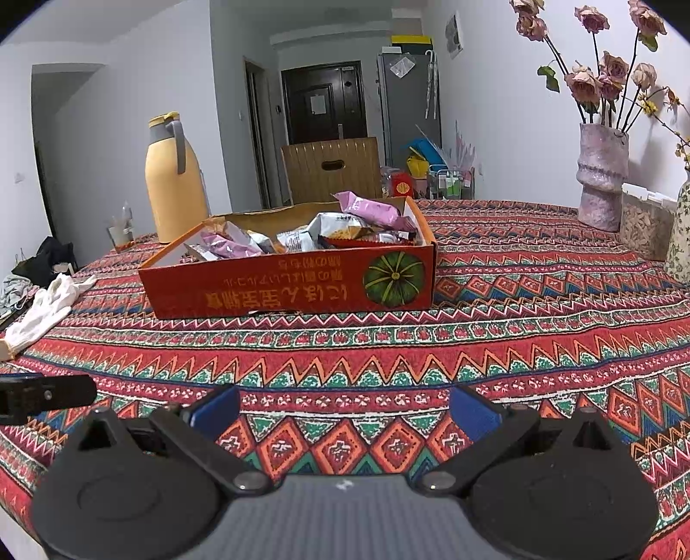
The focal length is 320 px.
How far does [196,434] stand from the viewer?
2.82 inches

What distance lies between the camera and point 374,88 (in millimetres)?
3898

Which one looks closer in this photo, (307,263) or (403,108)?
(307,263)

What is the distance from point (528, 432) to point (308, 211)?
18.62 inches

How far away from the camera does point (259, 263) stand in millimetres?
296

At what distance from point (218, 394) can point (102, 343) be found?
32.4cm

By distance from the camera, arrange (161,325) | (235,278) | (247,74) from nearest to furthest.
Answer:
(235,278) → (161,325) → (247,74)

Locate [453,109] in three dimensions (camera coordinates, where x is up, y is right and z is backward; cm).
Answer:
(160.5, 85.1, -208.1)

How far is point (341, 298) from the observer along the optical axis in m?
0.313

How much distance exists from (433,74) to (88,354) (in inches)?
128.68

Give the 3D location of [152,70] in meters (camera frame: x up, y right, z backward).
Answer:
(2.303, -1.854, -1.979)

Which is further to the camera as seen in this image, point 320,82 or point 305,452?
point 320,82

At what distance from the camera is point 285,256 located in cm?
29.0

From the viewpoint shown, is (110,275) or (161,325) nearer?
(161,325)

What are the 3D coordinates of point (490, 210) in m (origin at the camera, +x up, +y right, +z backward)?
(0.227, 0.323, -0.644)

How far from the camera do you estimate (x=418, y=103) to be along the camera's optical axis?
2539mm

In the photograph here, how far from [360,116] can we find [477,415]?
5.024m

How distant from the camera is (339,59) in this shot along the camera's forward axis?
3644 millimetres

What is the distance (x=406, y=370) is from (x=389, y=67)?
3.183 meters

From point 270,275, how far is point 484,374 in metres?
0.211

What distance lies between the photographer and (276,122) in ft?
12.816

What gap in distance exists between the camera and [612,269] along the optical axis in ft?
1.197

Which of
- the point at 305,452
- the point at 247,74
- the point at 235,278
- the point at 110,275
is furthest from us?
the point at 247,74
